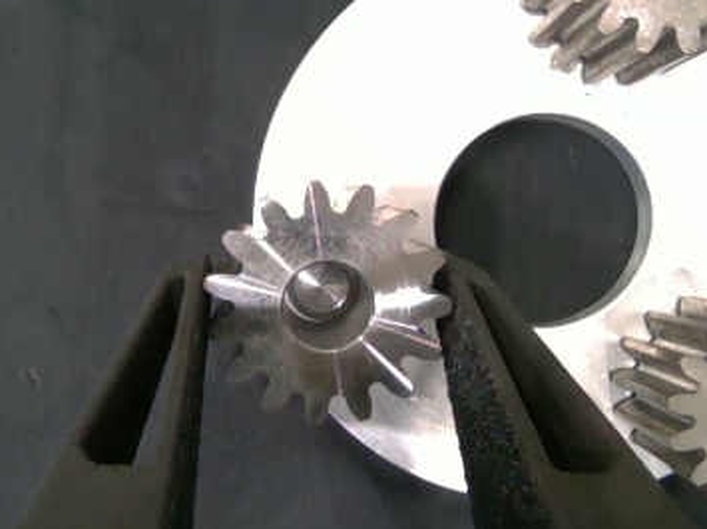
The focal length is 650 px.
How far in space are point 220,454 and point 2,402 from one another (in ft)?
0.20

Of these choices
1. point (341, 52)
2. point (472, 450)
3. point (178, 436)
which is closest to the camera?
point (178, 436)

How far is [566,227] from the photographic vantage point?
0.548ft

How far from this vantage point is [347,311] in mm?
112

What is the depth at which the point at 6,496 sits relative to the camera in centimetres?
16.3

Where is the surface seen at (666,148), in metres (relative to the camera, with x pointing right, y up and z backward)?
(0.071, 0.027, -0.161)

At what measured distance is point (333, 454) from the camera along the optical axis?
168mm

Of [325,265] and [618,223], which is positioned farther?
[618,223]

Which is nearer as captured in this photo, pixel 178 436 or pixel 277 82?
pixel 178 436

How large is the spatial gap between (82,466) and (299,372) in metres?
0.05

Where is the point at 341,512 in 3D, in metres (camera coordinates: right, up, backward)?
(-0.004, -0.066, -0.169)

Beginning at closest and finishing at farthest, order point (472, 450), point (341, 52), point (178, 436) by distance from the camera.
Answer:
point (178, 436), point (472, 450), point (341, 52)

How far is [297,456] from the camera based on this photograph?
0.17 meters

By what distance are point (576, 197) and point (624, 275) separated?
0.02 meters

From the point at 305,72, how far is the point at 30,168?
0.07 metres

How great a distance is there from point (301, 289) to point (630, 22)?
8.2 centimetres

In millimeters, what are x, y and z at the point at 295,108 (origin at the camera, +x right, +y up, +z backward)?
(-14, 37, -155)

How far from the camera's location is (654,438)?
15.0 cm

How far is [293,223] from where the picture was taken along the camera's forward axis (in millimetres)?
109

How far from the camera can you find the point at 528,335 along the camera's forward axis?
0.10m

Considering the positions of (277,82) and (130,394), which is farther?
(277,82)

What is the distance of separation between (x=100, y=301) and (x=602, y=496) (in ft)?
0.42

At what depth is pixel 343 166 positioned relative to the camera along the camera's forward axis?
15.7 cm
